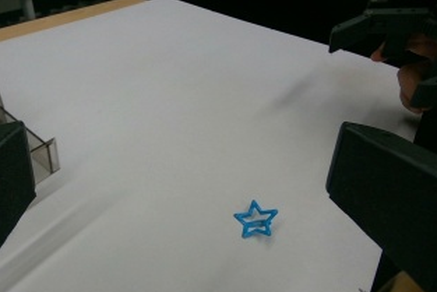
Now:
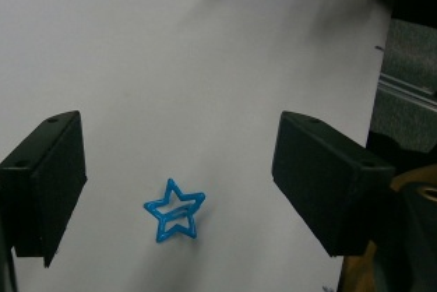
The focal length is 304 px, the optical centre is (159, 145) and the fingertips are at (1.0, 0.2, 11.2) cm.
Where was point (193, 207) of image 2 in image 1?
[268, 218]
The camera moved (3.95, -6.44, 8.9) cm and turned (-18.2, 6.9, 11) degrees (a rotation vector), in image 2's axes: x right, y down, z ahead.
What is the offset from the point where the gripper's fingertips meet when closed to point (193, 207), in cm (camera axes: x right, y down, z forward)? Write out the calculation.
Match in image 1: (268, 218)
Lens distortion: small
Without the rotation = (268, 218) rotated by (18.2, -6.9, -11) degrees = (229, 102)
Parallax in y = 102 − 207 = -105 px
Pixels from centre = 102 − 145 = -43 px
Depth = (focal length × move down − pixels from centre × move ahead) / parallax = (304 × (-6.44) − (-43) × 8.9) / (-105) = (-1957.76 − (-382.7)) / (-105) = -1575.06 / (-105) = 15.0 cm
Right of the camera = (x − centre x) × depth / focal length = (193 − 159) × 15.0 / 304 = 1.7 cm
Down from the camera = (y − centre y) × depth / focal length = (207 − 145) × 15.0 / 304 = 3.1 cm
Offset = (right, down, depth) − fingertips = (1.7, 3.1, 15.0) − (1.0, 0.2, 11.2) = (0.7, 2.9, 3.8) cm
Is that point where the fingertips would close? no
